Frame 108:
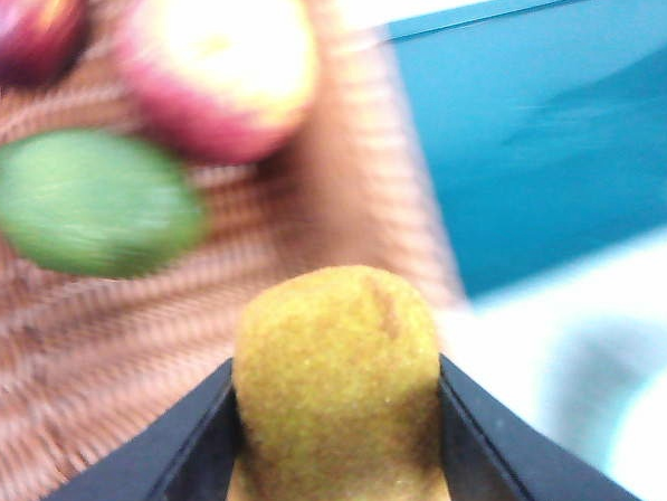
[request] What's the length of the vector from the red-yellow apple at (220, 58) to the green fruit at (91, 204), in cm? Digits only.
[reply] 7.0
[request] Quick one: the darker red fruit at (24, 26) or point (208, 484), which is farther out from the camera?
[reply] darker red fruit at (24, 26)
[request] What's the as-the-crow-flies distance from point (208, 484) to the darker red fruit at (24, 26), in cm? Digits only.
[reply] 18.2
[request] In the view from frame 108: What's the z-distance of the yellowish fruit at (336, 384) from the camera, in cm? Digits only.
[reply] 9.7
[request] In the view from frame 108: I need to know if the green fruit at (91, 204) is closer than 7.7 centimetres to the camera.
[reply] no
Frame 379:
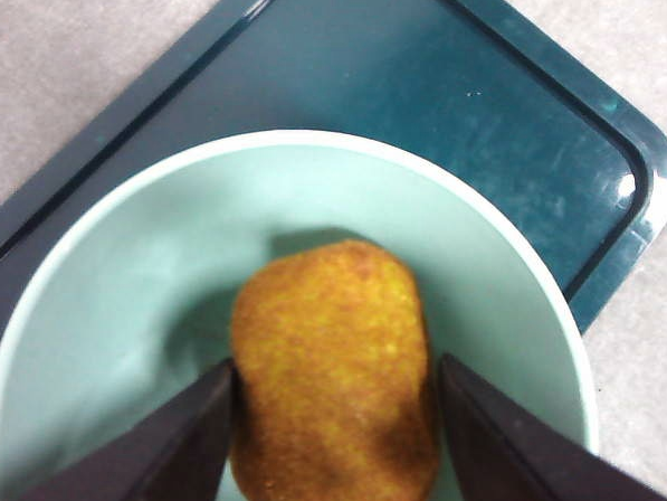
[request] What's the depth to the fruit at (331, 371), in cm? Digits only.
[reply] 10.8
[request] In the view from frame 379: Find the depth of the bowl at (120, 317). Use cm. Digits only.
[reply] 13.4
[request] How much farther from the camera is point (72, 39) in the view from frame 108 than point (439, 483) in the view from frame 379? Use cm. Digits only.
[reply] 8.0
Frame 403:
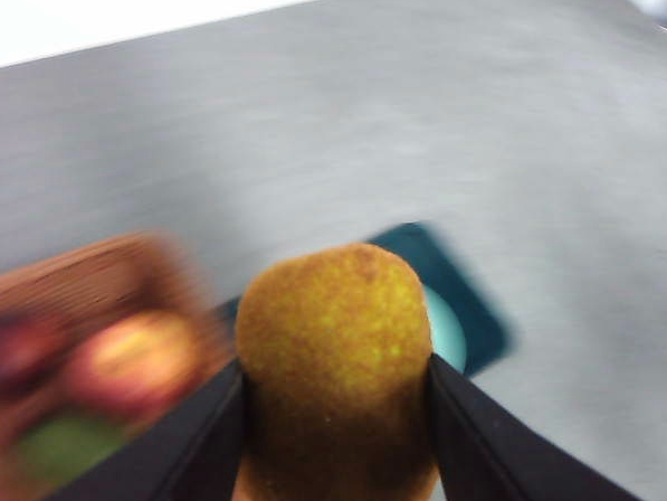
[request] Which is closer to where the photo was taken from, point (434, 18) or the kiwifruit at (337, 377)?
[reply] kiwifruit at (337, 377)
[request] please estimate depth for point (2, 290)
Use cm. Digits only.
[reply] 38.1
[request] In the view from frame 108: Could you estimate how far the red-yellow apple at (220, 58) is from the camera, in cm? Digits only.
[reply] 18.1
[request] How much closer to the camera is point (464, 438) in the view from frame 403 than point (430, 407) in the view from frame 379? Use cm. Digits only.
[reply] 2.4
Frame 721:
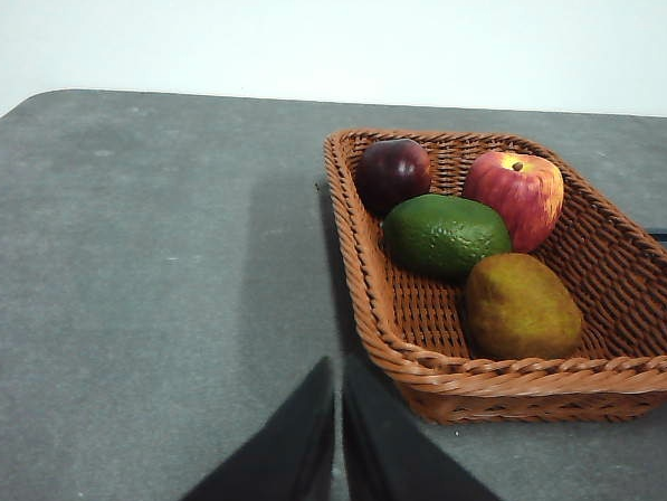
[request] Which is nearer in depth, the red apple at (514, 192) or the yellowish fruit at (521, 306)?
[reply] yellowish fruit
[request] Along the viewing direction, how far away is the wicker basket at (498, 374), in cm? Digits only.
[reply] 22.2
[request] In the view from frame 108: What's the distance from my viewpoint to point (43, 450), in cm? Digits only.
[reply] 21.0
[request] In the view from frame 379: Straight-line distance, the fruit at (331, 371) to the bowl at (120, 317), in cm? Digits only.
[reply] 6.2
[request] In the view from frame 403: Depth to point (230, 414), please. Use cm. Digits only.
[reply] 10.2
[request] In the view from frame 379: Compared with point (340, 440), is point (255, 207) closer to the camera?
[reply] no
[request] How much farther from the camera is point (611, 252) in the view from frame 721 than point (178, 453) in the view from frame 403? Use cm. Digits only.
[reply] 24.5
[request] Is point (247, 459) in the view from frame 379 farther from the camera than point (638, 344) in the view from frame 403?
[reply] no
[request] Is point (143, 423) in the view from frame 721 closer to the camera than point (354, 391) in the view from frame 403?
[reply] no
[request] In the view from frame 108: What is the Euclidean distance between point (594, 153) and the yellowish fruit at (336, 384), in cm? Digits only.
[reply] 25.0
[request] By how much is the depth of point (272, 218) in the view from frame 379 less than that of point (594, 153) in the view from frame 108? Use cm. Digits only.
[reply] 14.2
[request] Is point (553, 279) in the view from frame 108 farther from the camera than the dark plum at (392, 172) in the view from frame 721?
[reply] no
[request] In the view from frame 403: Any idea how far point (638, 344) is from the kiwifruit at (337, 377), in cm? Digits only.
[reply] 51.9
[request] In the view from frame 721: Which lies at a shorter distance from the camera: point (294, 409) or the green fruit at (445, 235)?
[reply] point (294, 409)
